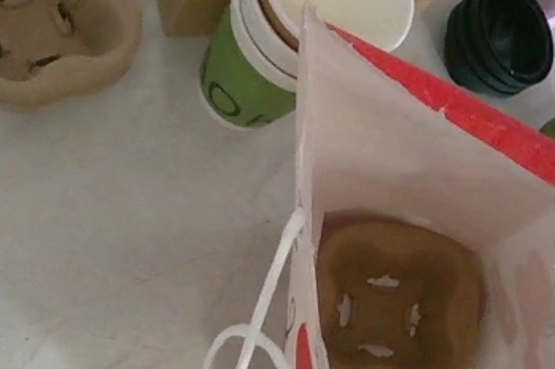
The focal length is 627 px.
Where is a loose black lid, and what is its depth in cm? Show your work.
Pixel: (499, 34)
Endpoints: (445, 66), (545, 17)
Apparent size = √((545 − 445)² + (66 − 17)²) = 111 px
Actual size ≈ 9.4 cm
Distance = focal length × actual size / apparent size = 627 × 9.4 / 111 = 53.1 cm
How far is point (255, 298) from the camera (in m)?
0.42
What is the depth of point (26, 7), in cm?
37.4
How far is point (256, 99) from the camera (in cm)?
37.2
